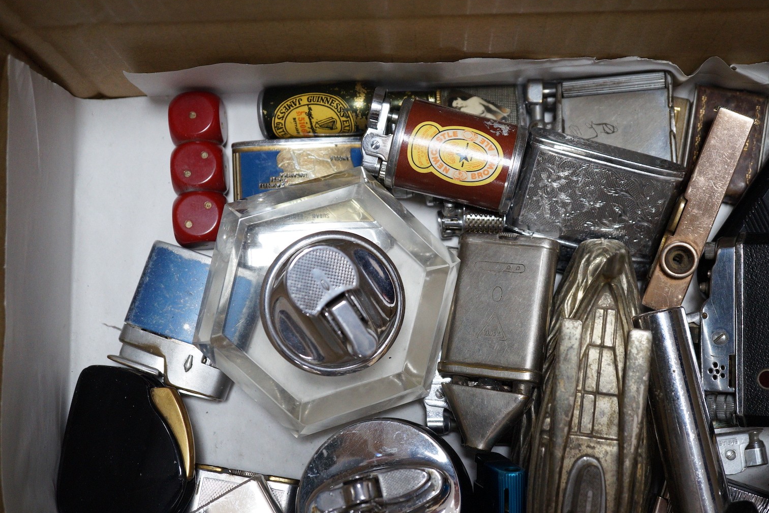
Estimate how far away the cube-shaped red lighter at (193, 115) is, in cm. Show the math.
Endpoints: (168, 118), (226, 118)
True span ≈ 2.0 cm
Span in pixels = 226 - 168 = 58 px
Focal length ≈ 650 px
Depth = focal length × true span / span in pixels = 650 × 2.0 / 58 = 22.4 cm
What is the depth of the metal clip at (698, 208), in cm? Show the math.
Endpoints: (736, 112), (656, 310)
True span ≈ 7.0 cm
Span in pixels = √((736 - 656)² + (310 - 112)²) = 214 px
Depth = focal length × true span / span in pixels = 650 × 7.0 / 214 = 21.3 cm
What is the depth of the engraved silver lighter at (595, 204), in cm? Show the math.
Endpoints: (521, 169), (667, 224)
True span ≈ 5.0 cm
Span in pixels = √((667 - 521)² + (224 - 169)²) = 156 px
Depth = focal length × true span / span in pixels = 650 × 5.0 / 156 = 20.8 cm
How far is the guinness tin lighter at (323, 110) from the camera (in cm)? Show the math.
Endpoints: (258, 112), (371, 107)
True span ≈ 3.9 cm
Span in pixels = √((371 - 258)² + (112 - 107)²) = 113 px
Depth = focal length × true span / span in pixels = 650 × 3.9 / 113 = 22.4 cm
